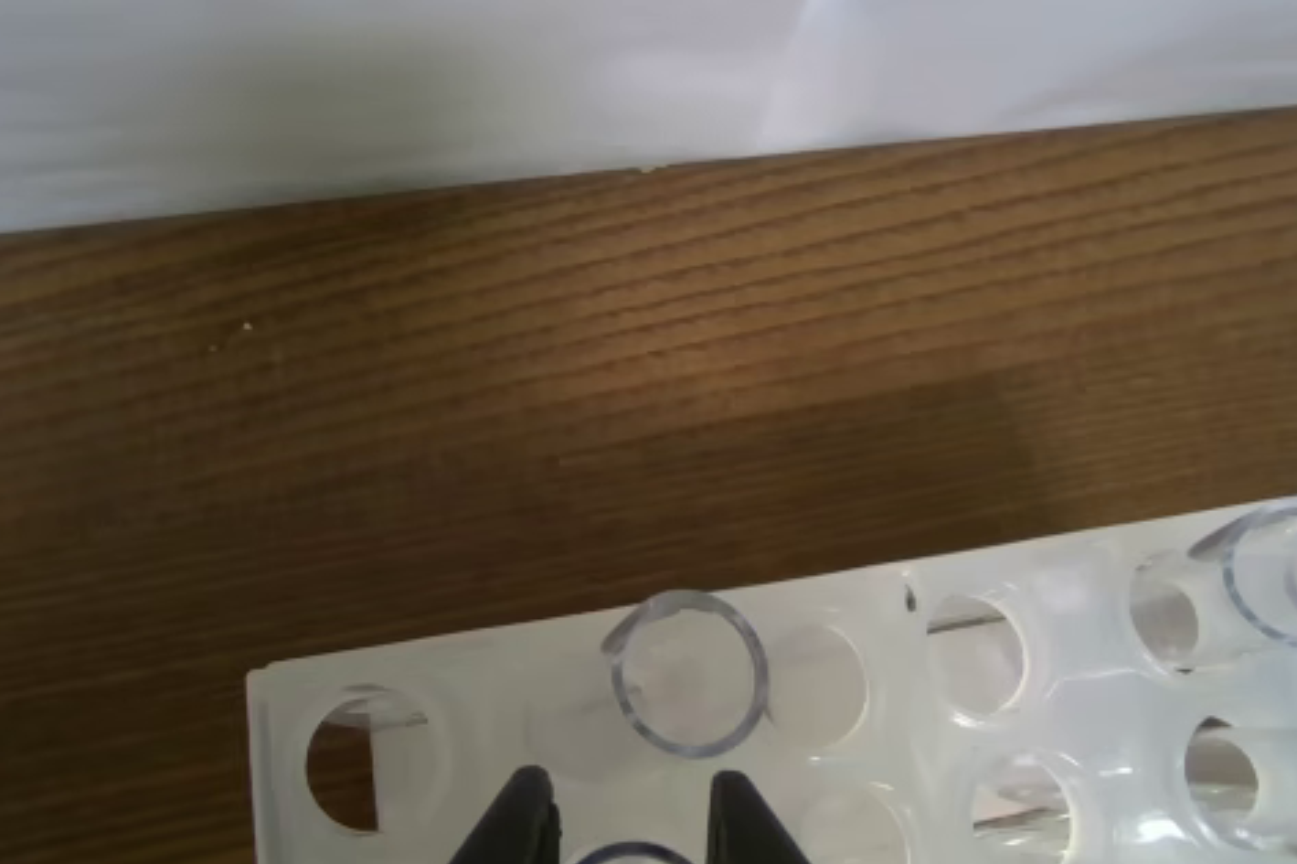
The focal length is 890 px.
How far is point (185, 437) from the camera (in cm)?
22.4
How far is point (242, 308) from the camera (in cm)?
23.5
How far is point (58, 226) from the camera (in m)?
0.238
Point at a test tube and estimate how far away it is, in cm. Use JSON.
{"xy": [1279, 580], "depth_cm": 13.5}
